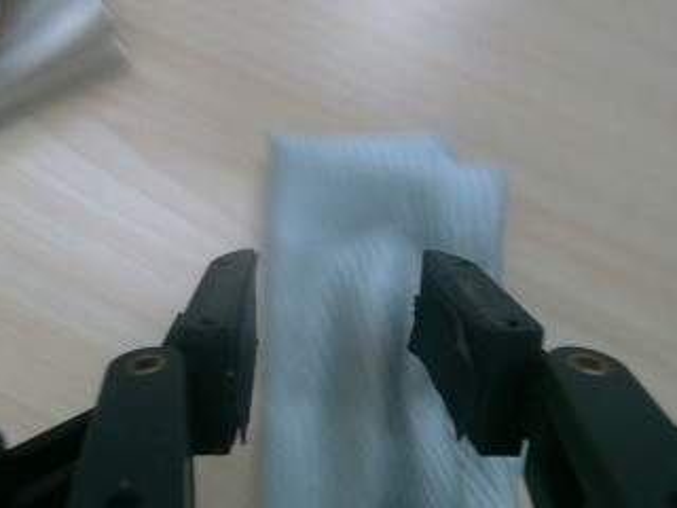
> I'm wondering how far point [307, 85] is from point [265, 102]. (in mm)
17mm
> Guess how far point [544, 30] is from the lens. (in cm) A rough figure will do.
20cm
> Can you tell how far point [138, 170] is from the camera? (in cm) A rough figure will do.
14cm
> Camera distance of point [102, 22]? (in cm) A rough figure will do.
15cm
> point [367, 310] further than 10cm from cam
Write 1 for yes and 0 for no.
1
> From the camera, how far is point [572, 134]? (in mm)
180mm
